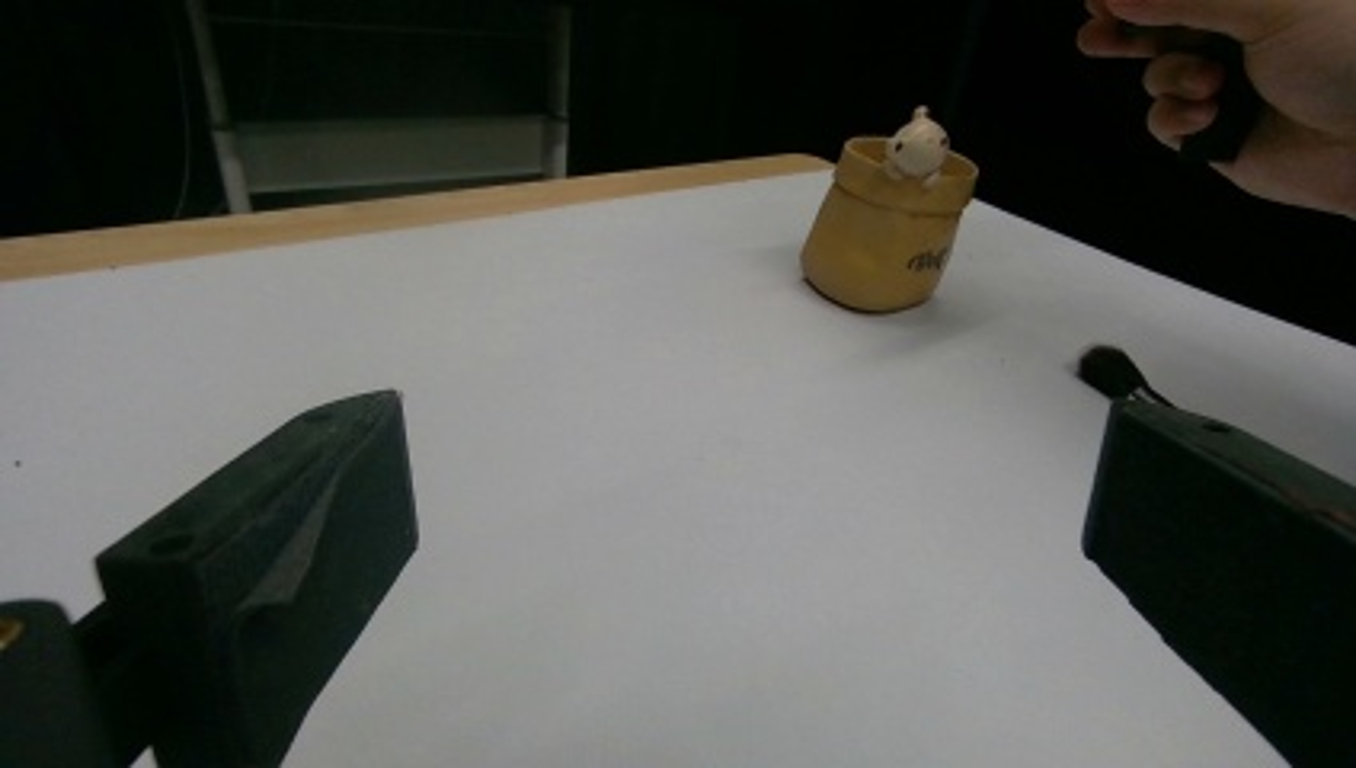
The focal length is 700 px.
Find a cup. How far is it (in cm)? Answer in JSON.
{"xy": [887, 241], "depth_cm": 35.9}
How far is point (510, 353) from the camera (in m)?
0.308
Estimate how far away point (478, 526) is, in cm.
22.2
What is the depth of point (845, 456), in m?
0.278
